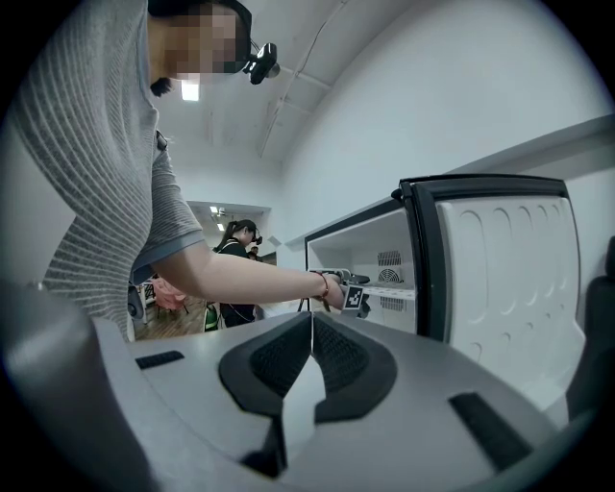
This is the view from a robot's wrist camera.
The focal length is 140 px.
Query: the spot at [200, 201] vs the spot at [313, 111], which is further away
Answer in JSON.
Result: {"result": "spot at [200, 201]"}
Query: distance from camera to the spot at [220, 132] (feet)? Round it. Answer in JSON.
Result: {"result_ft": 6}
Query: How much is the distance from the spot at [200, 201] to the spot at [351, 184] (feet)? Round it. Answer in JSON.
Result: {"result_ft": 7}
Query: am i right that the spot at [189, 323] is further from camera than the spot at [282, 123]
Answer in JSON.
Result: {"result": true}
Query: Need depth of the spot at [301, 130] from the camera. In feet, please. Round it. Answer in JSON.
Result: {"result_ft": 6}
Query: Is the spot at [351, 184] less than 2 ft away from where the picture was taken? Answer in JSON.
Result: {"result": false}
